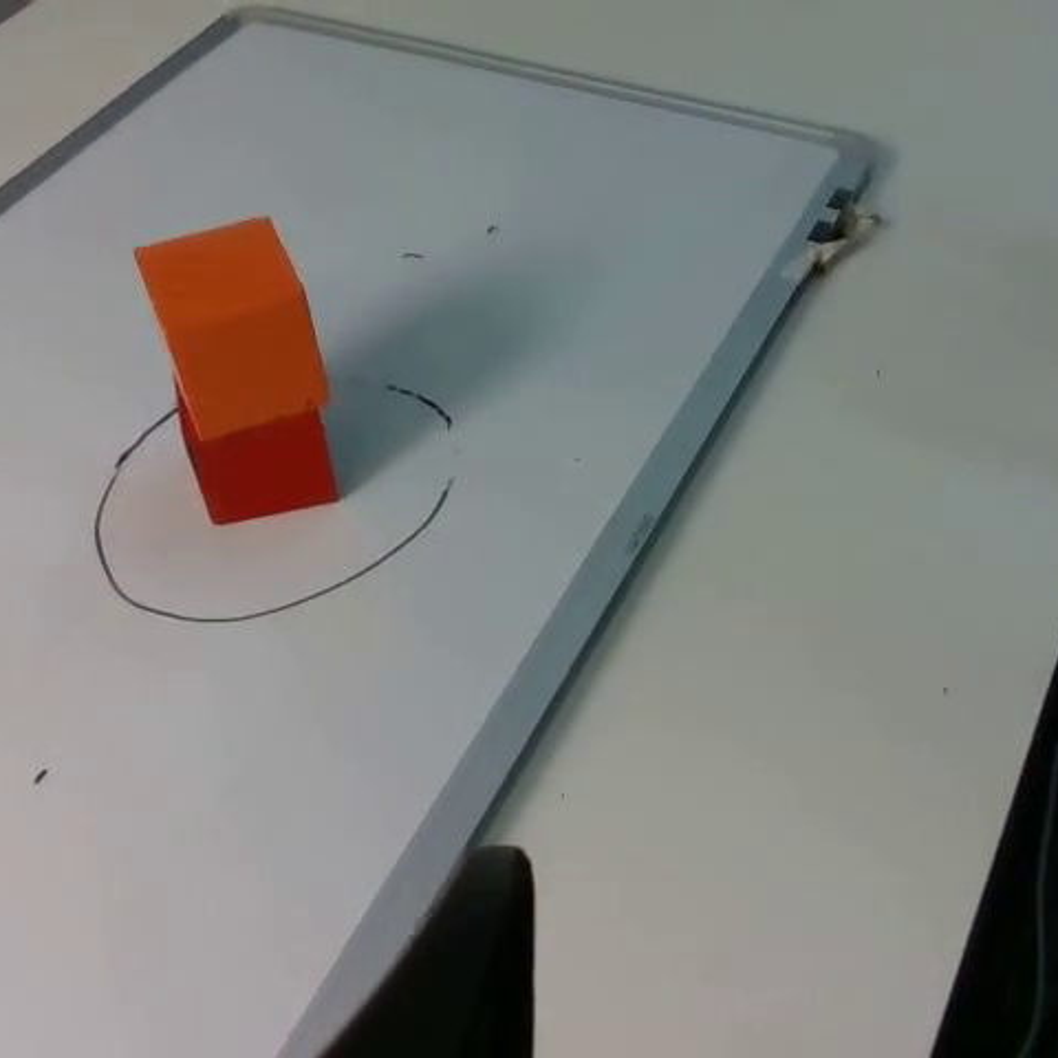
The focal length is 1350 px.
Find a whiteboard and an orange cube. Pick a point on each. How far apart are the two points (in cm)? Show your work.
Whiteboard: pixel (549, 263), depth: about 63.2 cm
Orange cube: pixel (225, 287), depth: about 46.1 cm
Difference in the image plane: about 11.3 cm
Depth difference = 63.2 - 46.1 = 17.1 cm
Distance = sqrt(difference in the image plane^2 + depth difference^2) = sqrt(11.3^2 + 17.1^2) = 20.5 cm
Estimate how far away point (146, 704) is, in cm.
47.2
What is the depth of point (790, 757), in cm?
45.9
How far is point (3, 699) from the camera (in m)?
0.476
